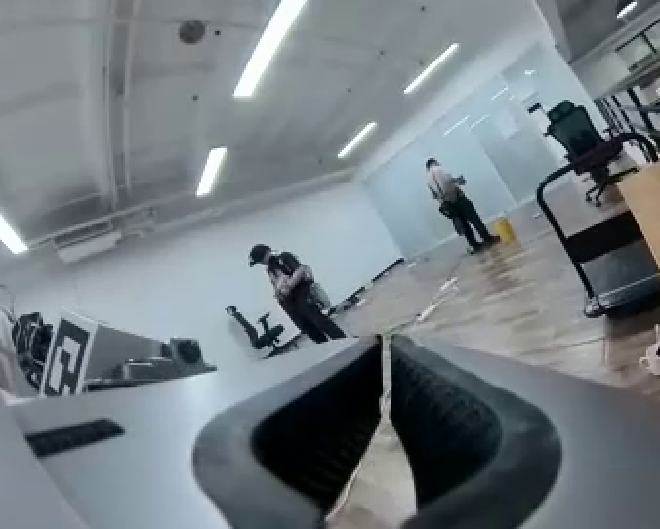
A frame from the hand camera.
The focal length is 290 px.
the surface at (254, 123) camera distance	4.54m
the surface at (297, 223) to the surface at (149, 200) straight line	2.80m
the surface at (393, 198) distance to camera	6.13m
